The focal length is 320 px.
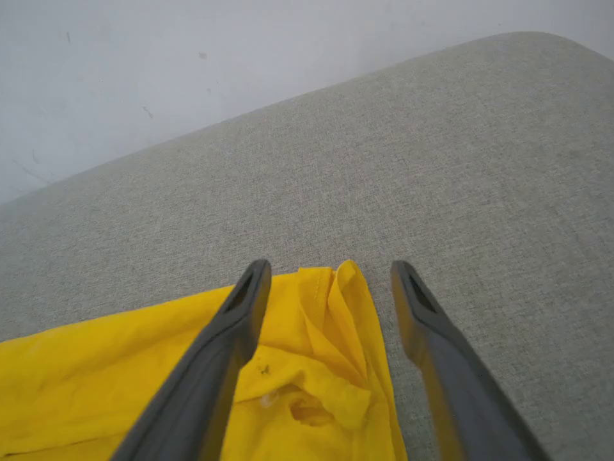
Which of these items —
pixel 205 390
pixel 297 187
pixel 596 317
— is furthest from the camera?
pixel 297 187

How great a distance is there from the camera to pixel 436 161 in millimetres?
232

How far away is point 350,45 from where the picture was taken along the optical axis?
0.471 m

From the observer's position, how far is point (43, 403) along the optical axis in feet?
0.625

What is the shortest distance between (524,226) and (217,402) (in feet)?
0.620

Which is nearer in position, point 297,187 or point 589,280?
point 589,280

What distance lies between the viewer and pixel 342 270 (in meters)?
0.173

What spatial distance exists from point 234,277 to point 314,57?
0.403 meters

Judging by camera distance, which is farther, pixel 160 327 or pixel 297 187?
pixel 297 187

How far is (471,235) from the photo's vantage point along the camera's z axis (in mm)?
185

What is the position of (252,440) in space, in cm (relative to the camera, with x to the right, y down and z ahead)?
(-2.5, 9.5, 14.4)

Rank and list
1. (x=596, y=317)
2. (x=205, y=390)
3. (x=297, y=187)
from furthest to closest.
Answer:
1. (x=297, y=187)
2. (x=596, y=317)
3. (x=205, y=390)

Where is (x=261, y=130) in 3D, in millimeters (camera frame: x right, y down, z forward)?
(-49, -109, 348)

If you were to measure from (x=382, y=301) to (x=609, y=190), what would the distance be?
157mm

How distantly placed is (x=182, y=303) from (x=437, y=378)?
155 mm

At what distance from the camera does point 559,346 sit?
0.456ft

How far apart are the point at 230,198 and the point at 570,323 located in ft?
0.806

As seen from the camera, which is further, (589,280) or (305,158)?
(305,158)

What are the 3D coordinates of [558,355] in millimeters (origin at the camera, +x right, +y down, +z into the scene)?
(118, 59, 137)

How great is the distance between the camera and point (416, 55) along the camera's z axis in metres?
0.486

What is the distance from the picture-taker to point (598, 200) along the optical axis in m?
0.174

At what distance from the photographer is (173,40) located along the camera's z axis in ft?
1.477

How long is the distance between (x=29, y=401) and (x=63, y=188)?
296 mm
